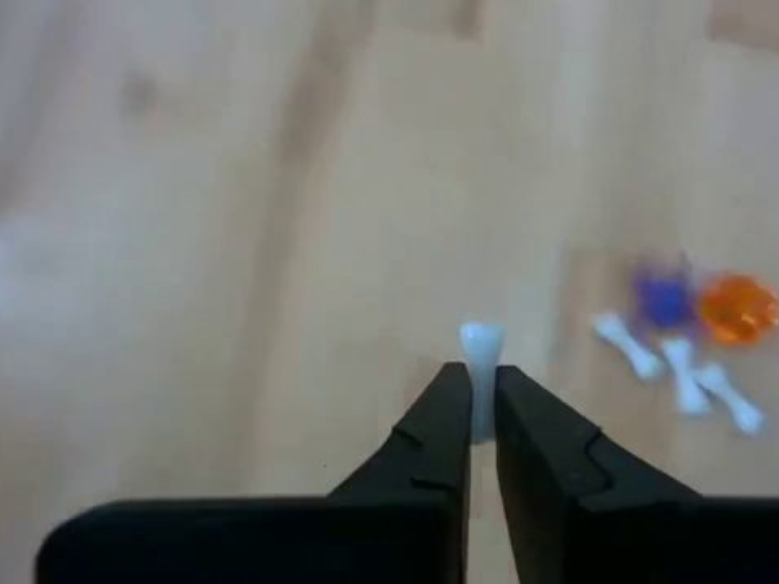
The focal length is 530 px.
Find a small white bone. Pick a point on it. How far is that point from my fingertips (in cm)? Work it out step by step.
Where the fingertips would meet: at (483, 388), depth ≈ 11.0 cm
Small white bone: at (648, 365), depth ≈ 17.4 cm
Forward = object depth - fingertip depth = 17.4 - 11.0 = 6.4 cm
Right of the fingertips ≈ 6.1 cm
Down from the fingertips ≈ 0.4 cm
Straight-line distance = √(forward² + right² + down²) = √(6.4² + 6.1² + 0.4²) = 8.9 cm
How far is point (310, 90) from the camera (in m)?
0.201
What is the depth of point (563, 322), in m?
0.179
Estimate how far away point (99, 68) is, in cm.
20.6
